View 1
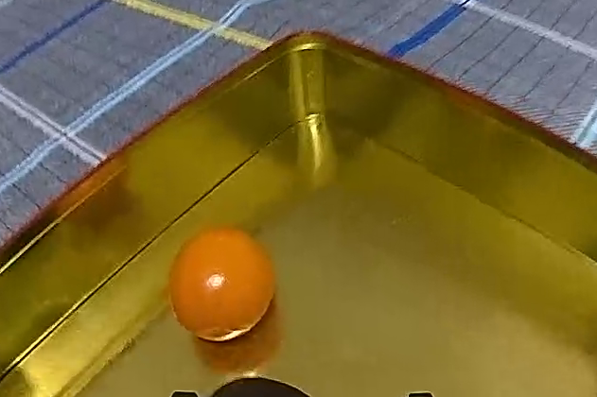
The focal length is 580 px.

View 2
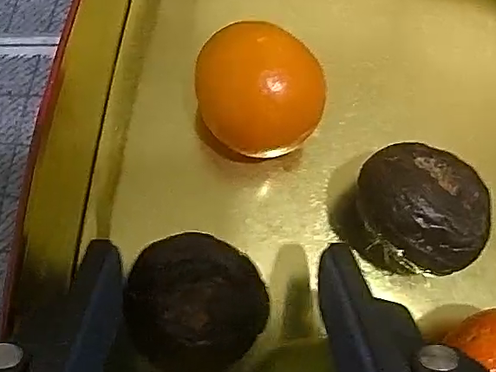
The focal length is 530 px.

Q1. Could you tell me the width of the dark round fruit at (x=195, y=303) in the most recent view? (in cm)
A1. 3.5

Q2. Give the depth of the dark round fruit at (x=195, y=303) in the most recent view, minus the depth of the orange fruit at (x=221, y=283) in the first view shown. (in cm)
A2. -6.0

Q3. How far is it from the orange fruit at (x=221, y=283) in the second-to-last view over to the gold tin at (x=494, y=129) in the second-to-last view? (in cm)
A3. 10.7

